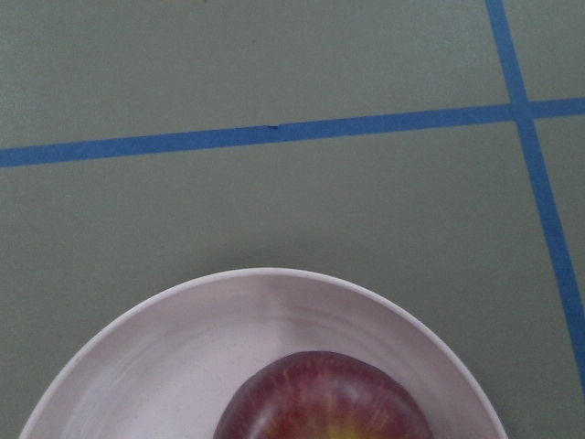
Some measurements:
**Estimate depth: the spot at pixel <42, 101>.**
22.1 cm

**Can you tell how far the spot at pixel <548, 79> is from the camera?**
23.2 cm

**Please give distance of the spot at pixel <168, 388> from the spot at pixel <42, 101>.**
16.0 cm

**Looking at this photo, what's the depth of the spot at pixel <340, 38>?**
23.4 cm

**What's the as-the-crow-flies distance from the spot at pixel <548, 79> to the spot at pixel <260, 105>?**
15.8 cm

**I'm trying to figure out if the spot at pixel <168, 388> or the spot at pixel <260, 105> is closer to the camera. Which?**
The spot at pixel <168, 388>

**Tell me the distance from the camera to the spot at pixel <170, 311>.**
17.9 cm

